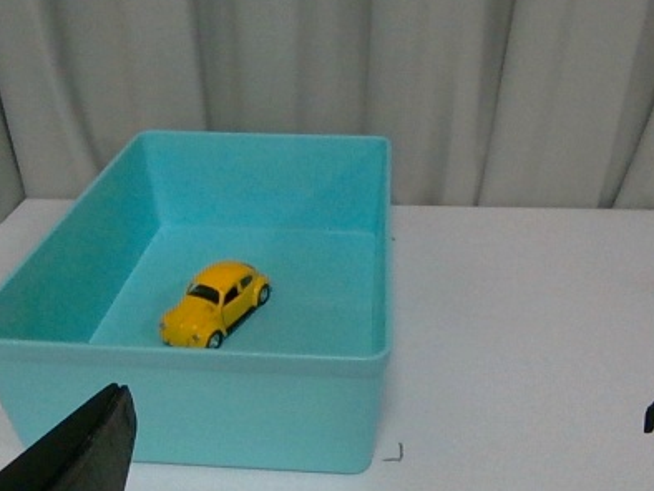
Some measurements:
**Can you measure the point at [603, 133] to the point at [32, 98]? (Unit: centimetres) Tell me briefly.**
It comes to 55.5 cm.

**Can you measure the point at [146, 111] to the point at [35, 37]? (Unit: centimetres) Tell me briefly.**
It comes to 11.7 cm.

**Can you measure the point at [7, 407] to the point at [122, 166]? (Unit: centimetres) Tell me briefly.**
It comes to 24.8 cm.

